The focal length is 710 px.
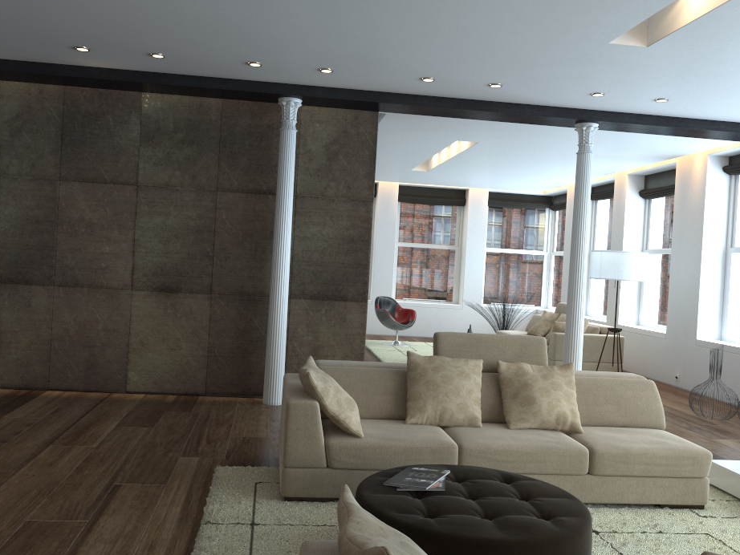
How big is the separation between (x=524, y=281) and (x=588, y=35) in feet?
33.5

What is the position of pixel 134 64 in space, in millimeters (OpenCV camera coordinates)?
(-2051, -1855, 6132)

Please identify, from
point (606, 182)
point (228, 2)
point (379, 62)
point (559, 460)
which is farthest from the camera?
point (606, 182)

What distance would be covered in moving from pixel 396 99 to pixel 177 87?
202cm

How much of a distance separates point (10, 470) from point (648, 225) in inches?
376

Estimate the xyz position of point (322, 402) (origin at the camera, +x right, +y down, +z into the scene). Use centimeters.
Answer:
(-27, 71, 403)

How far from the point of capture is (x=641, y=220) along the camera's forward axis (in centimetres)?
1110

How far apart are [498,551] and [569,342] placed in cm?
465

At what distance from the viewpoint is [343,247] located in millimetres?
7059

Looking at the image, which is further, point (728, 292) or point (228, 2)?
point (728, 292)

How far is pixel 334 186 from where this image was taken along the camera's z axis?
23.1 ft

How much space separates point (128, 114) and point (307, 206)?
6.32 feet

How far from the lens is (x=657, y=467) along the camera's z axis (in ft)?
14.0

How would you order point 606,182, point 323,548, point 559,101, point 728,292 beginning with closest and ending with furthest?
point 323,548 < point 559,101 < point 728,292 < point 606,182

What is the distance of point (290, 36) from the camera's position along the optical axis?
5136mm

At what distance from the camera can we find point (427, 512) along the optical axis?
9.88 ft

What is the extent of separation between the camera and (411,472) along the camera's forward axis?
11.3ft

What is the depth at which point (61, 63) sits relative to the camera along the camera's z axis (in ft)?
20.4

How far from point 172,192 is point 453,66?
294cm

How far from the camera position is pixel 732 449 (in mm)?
6059

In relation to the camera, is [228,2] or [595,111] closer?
[228,2]

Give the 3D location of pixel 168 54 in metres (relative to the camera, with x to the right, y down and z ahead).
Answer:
(-1.64, -1.82, 5.75)

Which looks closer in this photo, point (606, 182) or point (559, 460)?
point (559, 460)
